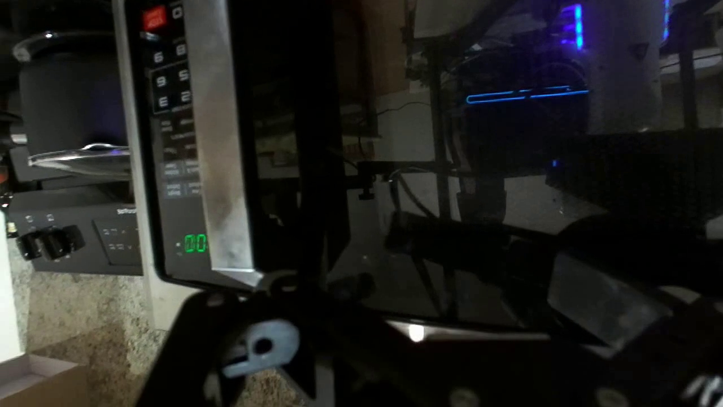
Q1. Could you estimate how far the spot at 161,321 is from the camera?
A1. About 0.253 meters.

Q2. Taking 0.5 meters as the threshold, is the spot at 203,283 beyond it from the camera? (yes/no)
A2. No

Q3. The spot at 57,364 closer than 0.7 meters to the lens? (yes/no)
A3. No

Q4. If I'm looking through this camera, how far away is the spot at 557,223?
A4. The depth is 0.163 meters.

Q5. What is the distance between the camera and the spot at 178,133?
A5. It's 0.242 meters away.

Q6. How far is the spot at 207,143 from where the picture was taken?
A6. It's roughly 0.176 meters from the lens.

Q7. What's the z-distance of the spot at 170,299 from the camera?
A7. 0.248 meters, roughly.

